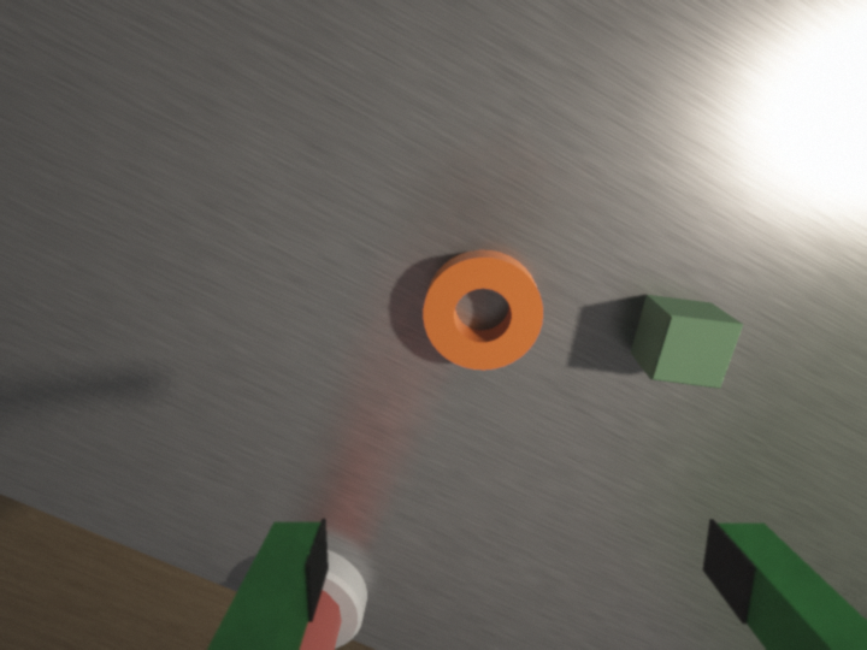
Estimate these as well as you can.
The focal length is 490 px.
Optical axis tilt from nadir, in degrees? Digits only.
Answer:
21
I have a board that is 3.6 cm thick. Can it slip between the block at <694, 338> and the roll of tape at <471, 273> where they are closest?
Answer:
Yes
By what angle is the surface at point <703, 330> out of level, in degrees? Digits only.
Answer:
0
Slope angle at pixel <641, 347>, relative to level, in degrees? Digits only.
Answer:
90
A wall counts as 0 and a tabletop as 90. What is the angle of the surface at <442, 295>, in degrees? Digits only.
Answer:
90
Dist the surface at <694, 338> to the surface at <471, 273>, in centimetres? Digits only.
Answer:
11.9
